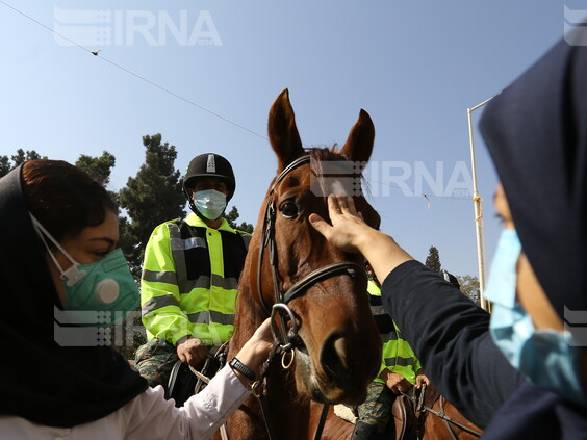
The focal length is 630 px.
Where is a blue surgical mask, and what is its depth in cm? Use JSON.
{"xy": [520, 330], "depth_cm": 56.0}
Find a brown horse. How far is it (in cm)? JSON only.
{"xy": [270, 432], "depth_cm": 142.1}
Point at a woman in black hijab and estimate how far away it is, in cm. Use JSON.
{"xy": [22, 376], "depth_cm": 92.5}
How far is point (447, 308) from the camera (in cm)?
81.0
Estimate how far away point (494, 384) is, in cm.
72.2
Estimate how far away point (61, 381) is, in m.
0.946
